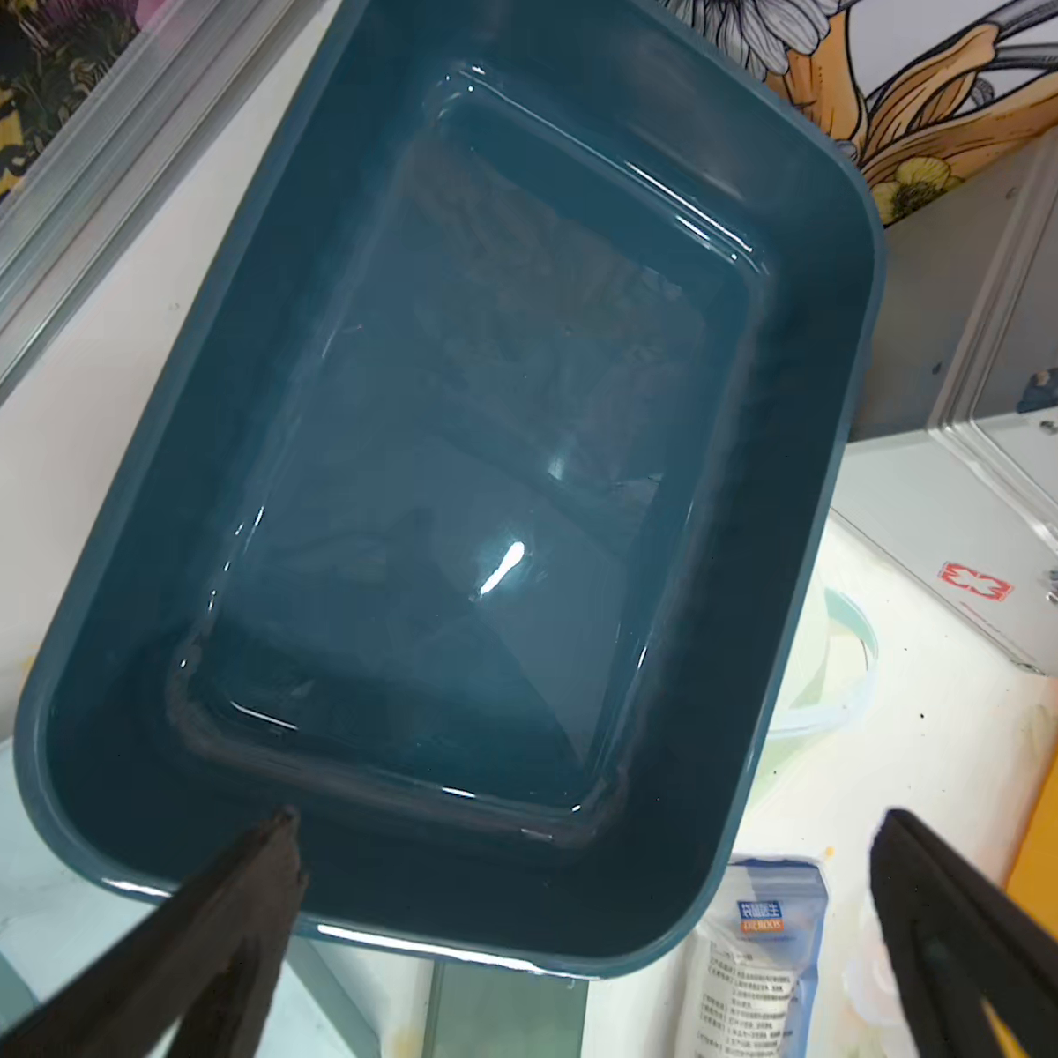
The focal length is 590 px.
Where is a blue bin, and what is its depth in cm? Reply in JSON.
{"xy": [431, 604], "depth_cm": 27.4}
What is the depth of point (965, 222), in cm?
29.1
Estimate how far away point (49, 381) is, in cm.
23.3
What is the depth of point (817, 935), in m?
0.324
